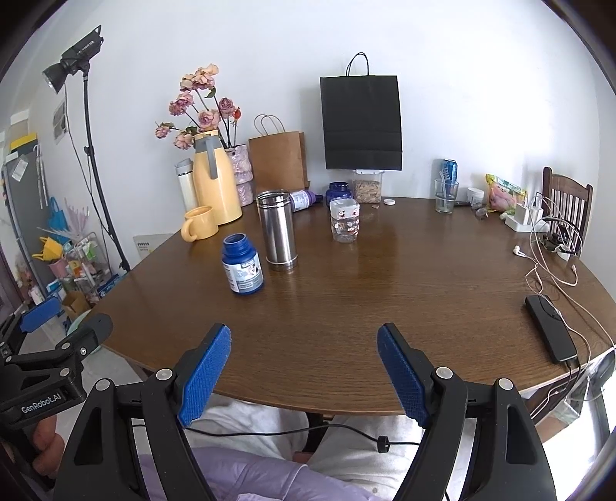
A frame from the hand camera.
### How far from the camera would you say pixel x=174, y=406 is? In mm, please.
59 mm

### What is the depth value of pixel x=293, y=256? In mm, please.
471 mm

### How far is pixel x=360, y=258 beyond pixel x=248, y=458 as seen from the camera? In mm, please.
276 mm

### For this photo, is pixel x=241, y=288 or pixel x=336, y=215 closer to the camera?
pixel x=241, y=288

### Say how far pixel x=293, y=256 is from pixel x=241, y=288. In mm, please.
125 mm

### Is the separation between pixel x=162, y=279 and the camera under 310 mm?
no

